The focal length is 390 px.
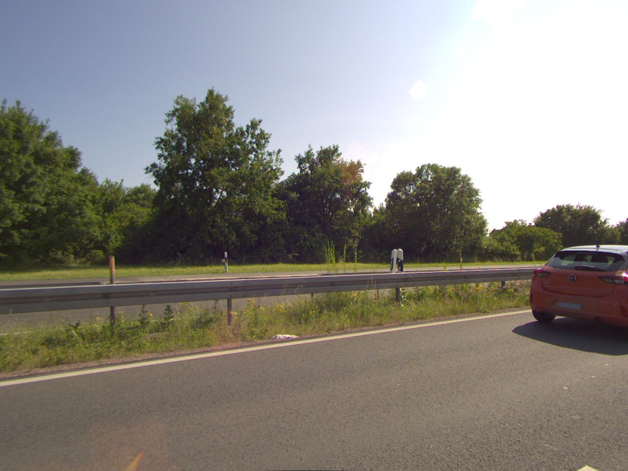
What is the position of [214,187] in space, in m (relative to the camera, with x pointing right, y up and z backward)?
(-7.75, 3.62, -29.93)

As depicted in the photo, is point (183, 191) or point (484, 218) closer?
point (183, 191)

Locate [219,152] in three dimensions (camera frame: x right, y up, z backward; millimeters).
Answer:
(-7080, 5986, -29037)

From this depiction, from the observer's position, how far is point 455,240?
3604 centimetres

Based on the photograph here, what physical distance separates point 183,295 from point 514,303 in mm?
4956

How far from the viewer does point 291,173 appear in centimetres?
3376

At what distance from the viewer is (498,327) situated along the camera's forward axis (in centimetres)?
615

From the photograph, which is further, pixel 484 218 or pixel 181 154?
pixel 484 218

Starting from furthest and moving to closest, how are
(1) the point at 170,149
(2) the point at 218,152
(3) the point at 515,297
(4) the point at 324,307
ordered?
(2) the point at 218,152 > (1) the point at 170,149 > (4) the point at 324,307 > (3) the point at 515,297

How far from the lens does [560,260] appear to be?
531 centimetres

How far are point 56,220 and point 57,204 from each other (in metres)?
1.34

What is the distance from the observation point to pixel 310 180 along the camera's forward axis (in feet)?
117

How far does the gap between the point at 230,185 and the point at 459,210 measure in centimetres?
2585

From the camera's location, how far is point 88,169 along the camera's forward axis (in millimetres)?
30021

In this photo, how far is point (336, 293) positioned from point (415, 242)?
3064 cm

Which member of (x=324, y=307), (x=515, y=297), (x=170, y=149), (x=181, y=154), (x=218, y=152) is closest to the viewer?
(x=515, y=297)

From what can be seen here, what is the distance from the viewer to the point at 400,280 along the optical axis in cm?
853

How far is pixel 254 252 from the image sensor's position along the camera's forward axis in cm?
2884

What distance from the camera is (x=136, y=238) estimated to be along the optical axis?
90.7 feet

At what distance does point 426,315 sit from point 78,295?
612 centimetres

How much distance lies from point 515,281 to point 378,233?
34326 mm

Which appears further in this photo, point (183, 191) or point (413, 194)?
point (413, 194)

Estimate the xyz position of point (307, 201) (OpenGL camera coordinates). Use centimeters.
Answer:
(-60, 274, -3260)
